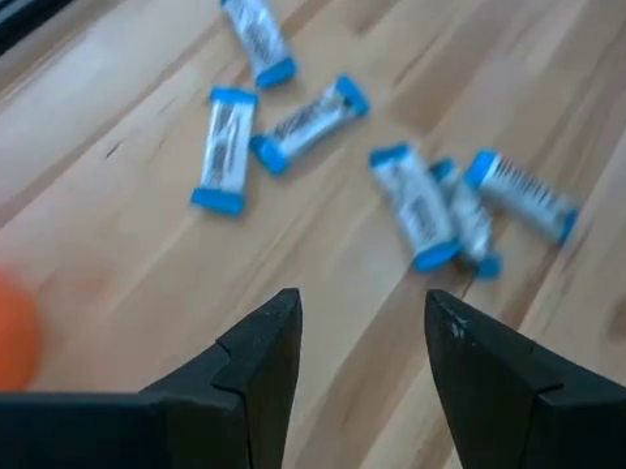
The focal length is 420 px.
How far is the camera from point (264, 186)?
0.981 ft

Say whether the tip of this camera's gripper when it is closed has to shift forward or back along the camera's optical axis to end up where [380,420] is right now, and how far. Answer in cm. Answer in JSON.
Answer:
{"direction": "forward", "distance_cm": 15.4}

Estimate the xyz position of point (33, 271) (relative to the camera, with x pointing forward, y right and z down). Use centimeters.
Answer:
(26.6, -17.3, 2.3)

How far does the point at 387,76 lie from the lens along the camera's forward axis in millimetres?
339

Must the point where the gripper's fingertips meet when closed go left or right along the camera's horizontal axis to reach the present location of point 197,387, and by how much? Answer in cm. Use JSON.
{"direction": "left", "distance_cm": 3.1}

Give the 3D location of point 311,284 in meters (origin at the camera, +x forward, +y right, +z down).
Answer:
(0.283, -0.001, 0.034)

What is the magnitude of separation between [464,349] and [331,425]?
205mm

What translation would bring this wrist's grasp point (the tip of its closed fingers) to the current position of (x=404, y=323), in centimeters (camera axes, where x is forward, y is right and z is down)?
(17.4, 4.8, 4.0)

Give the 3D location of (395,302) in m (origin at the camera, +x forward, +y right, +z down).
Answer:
(0.286, 0.057, 0.047)

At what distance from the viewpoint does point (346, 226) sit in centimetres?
29.8

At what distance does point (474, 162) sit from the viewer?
323 mm

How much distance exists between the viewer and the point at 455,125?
1.092 ft

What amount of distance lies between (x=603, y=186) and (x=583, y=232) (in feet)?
0.16

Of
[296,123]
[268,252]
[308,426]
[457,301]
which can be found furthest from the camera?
[296,123]

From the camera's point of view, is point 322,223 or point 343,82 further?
point 343,82

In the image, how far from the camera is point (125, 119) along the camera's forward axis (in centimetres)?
30.2

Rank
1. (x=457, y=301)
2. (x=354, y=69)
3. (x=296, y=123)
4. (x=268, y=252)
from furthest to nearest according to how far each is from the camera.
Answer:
1. (x=354, y=69)
2. (x=296, y=123)
3. (x=268, y=252)
4. (x=457, y=301)

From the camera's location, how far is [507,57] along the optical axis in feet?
1.18

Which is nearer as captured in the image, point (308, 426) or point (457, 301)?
point (457, 301)

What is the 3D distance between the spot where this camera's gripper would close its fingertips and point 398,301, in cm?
18.5

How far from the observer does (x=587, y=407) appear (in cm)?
4.9

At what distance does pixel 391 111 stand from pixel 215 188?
150mm

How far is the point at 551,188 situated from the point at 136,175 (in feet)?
1.02

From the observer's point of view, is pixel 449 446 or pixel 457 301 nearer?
pixel 457 301

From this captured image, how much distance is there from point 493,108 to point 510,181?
0.07 meters

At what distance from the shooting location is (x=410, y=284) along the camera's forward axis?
0.29 metres

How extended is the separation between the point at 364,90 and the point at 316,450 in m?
0.26
